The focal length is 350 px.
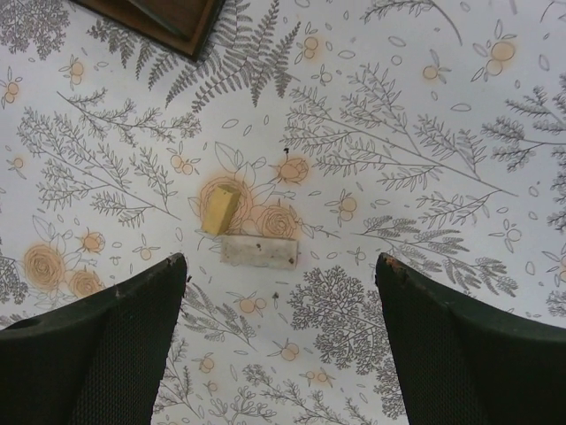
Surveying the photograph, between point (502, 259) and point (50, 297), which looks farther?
point (50, 297)

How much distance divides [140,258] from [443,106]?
0.244 m

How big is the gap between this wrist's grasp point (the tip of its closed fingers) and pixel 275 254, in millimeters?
91

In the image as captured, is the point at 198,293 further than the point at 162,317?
Yes

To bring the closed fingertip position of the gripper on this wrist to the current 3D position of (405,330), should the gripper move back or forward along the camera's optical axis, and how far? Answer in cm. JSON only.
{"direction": "back", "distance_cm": 3.6}

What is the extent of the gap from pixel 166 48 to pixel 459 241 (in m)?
0.236

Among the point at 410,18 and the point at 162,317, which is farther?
the point at 410,18

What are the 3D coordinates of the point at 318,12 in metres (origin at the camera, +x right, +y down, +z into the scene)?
(0.023, -0.133, 0.225)

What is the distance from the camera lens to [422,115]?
0.727ft

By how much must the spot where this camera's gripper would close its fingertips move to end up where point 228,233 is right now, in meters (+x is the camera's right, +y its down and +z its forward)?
(-0.039, -0.007, 0.105)

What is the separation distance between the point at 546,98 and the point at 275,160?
171 mm

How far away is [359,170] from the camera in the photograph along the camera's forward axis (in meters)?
0.234

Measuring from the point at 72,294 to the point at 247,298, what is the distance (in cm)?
15.3

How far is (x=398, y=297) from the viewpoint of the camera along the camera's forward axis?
0.398 ft

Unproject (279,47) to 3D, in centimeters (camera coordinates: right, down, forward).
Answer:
(-0.2, -11.4, 23.3)

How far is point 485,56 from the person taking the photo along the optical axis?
8.29 inches

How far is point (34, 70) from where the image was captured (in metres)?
0.269

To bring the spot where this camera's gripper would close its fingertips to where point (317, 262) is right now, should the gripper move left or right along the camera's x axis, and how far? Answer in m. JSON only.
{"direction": "right", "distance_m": 0.025}

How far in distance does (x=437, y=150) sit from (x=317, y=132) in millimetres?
78

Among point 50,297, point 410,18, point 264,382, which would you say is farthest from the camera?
point 50,297

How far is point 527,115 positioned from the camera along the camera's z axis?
211 millimetres

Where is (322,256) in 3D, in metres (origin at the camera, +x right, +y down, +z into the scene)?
(0.028, 0.028, 0.246)

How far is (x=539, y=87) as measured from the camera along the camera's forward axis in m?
0.207

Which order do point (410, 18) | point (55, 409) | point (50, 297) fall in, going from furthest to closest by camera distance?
point (50, 297) → point (410, 18) → point (55, 409)

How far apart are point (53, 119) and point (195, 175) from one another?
0.417 feet

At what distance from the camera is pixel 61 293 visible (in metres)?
0.292

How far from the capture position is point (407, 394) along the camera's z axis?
0.113 m
